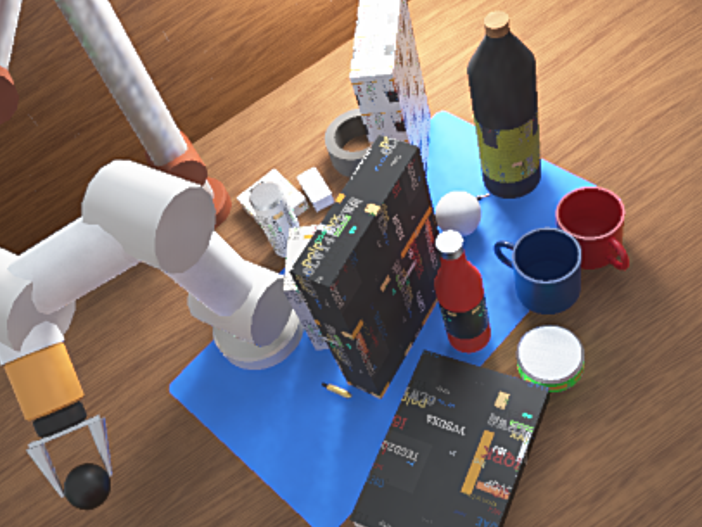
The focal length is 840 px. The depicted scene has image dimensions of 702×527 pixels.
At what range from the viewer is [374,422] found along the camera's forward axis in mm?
1138

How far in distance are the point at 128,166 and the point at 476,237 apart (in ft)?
1.79

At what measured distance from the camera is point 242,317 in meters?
1.12

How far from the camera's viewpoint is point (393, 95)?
1112mm

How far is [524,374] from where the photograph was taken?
109.9 centimetres

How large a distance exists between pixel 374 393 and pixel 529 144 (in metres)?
0.41

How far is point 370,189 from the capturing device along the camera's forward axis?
0.97m

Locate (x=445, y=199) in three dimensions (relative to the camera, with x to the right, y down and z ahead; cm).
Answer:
(13.7, -9.3, 123.6)

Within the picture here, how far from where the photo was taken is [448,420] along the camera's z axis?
1.08m

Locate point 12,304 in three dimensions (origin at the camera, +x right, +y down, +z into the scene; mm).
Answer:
(-386, 47, 934)

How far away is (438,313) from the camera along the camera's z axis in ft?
3.96

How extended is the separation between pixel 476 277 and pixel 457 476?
24.6cm

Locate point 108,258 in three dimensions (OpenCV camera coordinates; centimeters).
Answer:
(-27.5, -0.6, 93.4)

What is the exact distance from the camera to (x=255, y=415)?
1.18 meters

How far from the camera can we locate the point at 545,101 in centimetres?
137.6
